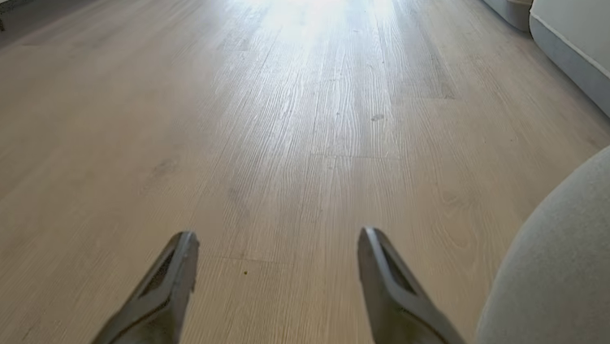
depth reading for the surface at (424, 5) = 1.78 meters
the surface at (561, 275) z-depth = 0.26 meters
depth of the surface at (499, 67) = 1.20 meters
